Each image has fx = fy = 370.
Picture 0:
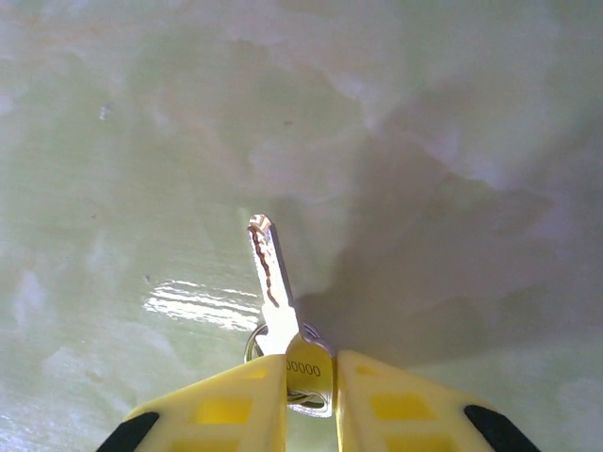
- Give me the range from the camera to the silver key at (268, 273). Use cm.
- Approx. 9.2 centimeters
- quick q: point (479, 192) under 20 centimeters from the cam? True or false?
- True
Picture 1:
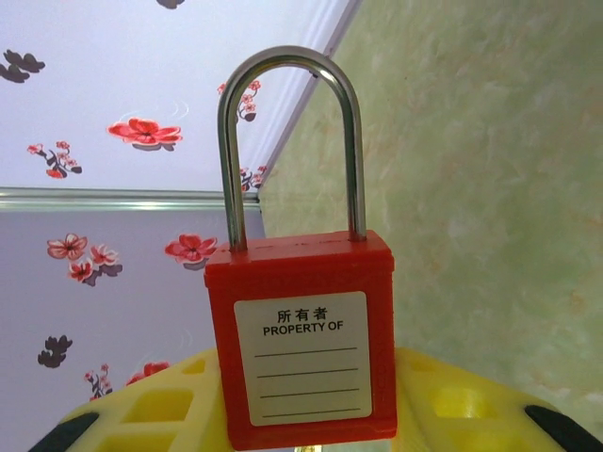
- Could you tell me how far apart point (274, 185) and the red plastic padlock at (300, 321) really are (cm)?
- Approx. 66.9 centimeters
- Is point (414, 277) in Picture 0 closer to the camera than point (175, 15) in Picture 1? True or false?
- True
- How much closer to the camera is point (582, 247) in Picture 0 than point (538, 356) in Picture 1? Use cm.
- 17.2 centimeters
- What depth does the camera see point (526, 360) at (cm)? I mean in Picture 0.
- Approx. 8.7 centimeters
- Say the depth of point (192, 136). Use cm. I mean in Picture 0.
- Approx. 9.5 centimeters
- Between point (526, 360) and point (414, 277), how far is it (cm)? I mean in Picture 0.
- Approx. 3.3 centimeters
